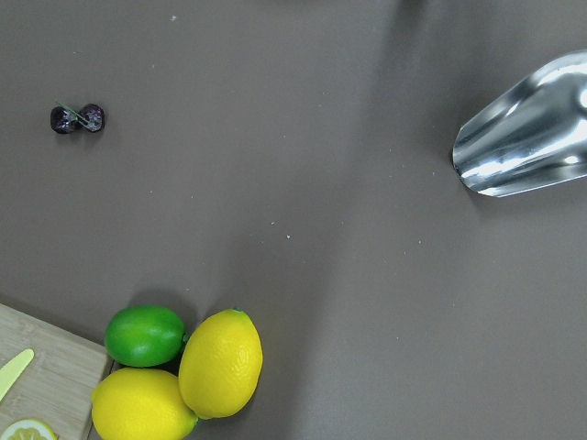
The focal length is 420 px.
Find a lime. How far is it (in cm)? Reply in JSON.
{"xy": [145, 335], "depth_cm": 35.7}
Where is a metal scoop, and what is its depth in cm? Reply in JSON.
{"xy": [523, 144], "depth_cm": 35.8}
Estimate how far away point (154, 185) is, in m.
0.413
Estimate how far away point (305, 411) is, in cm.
38.2
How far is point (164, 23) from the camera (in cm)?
42.5
